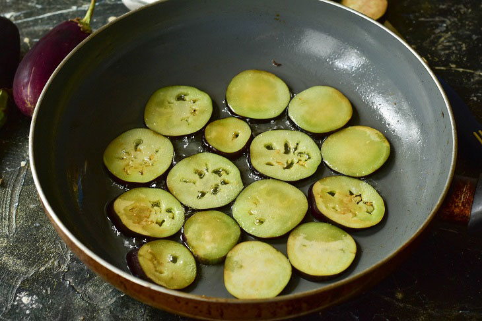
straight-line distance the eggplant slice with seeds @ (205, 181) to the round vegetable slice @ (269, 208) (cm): 4.9
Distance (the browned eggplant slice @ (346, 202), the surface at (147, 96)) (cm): 17.2
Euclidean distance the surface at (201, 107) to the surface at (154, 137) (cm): 4.3
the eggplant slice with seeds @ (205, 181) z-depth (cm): 47.2
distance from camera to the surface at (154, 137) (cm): 49.2
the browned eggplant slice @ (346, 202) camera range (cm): 45.6
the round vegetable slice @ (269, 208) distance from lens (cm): 45.4
